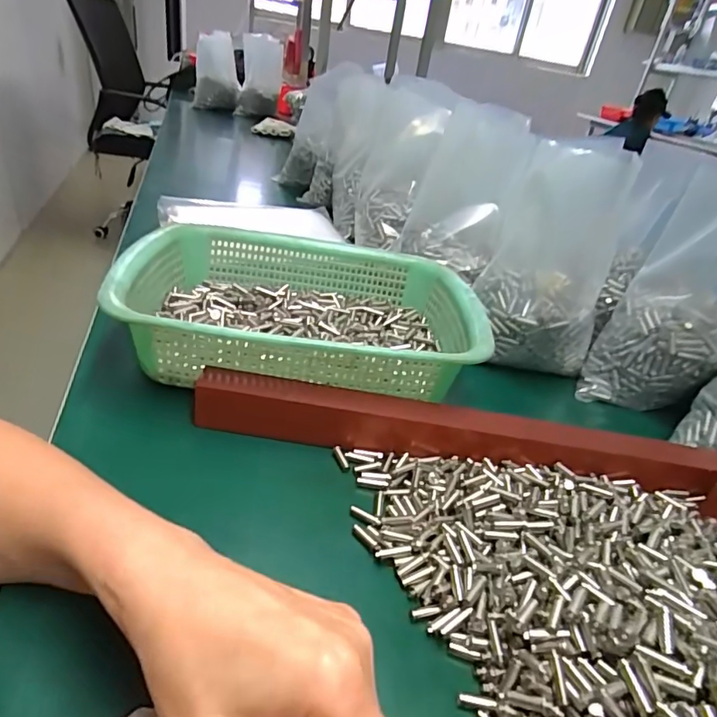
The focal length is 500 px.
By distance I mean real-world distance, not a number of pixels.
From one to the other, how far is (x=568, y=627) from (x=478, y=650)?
0.149 ft

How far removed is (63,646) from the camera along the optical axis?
0.224 meters

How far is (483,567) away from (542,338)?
0.264m

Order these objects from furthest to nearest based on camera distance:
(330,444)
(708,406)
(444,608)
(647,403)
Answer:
(647,403), (708,406), (330,444), (444,608)

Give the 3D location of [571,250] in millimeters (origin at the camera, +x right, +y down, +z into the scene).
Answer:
(228, -116, 531)

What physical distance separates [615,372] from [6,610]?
0.497m

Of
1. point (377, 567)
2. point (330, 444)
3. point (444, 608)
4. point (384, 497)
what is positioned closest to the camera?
point (444, 608)

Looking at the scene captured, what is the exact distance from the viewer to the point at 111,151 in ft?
7.486

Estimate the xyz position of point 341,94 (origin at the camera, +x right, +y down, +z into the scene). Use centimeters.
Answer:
(-3.2, -48.4, 91.0)

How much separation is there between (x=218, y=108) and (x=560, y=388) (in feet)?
5.102

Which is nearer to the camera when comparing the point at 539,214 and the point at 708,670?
the point at 708,670

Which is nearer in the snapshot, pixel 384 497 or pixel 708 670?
pixel 708 670

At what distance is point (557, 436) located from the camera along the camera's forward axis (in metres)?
0.367

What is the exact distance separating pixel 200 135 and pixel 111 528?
65.18 inches

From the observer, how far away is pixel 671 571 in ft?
0.869

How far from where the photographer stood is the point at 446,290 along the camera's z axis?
1.662 ft

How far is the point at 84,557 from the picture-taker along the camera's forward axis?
193mm

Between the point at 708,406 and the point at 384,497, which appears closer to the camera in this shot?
the point at 384,497

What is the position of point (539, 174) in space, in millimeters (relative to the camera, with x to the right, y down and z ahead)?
(168, -171, 461)

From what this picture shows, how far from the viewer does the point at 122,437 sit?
359 mm

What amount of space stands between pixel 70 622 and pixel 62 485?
65mm

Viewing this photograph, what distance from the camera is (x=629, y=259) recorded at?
0.534m

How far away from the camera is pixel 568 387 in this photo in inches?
19.99
